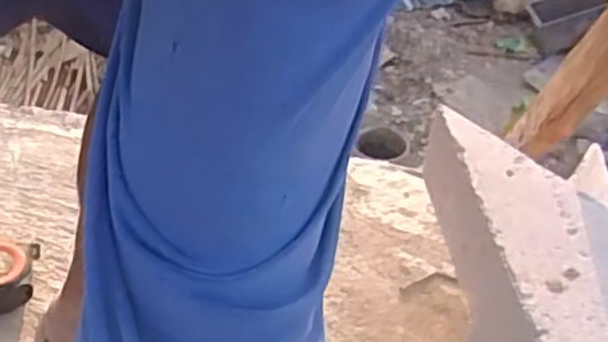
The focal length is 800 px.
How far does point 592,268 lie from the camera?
23.96 inches

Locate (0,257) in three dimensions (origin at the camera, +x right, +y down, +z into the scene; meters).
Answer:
(-0.290, 0.084, 0.738)

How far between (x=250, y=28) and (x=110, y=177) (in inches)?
2.76

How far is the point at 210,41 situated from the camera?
0.230m

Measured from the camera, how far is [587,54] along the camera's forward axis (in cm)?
69.5

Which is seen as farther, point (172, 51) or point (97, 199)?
point (97, 199)

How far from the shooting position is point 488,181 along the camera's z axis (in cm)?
66.9

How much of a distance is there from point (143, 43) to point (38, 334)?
0.546m

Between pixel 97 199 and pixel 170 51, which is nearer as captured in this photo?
pixel 170 51

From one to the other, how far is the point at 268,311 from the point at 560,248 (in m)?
0.412

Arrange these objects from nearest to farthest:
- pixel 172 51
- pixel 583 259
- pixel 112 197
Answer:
pixel 172 51
pixel 112 197
pixel 583 259

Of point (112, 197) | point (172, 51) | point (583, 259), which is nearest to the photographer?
point (172, 51)

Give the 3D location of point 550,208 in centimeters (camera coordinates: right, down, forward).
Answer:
(18.8, 2.7, 65.7)

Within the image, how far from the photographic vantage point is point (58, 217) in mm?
837

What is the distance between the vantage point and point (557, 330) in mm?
571

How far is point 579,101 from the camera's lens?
71.3 centimetres

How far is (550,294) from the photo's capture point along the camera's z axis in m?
0.595

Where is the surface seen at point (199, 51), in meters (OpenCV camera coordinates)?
(-0.031, -0.035, 0.231)

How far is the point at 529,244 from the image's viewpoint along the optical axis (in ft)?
2.073

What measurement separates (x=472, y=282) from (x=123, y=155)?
1.541 feet

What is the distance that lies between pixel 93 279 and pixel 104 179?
34 mm

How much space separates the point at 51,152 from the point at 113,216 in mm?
691

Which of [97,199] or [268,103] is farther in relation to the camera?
[97,199]
